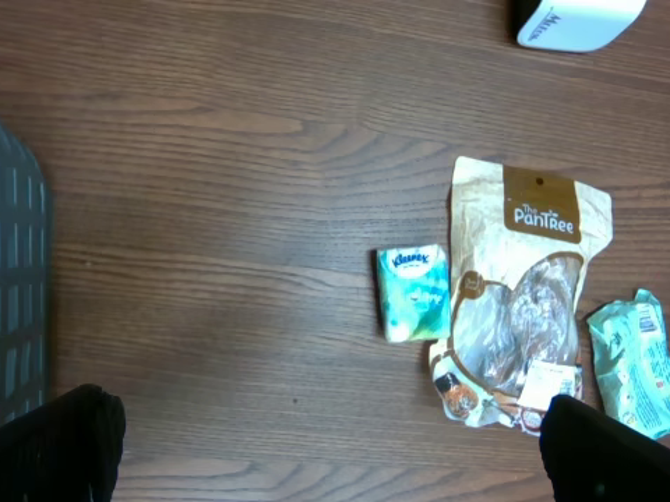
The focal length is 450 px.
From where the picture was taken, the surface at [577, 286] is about 39.3 centimeters away.
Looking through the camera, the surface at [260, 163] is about 37.7 centimeters away.
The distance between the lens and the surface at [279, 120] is 38.0 centimeters.
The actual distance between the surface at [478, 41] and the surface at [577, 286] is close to 23.6 centimeters.
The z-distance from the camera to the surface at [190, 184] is 36.7 centimeters.
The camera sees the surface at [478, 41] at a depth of 41.1 centimeters.
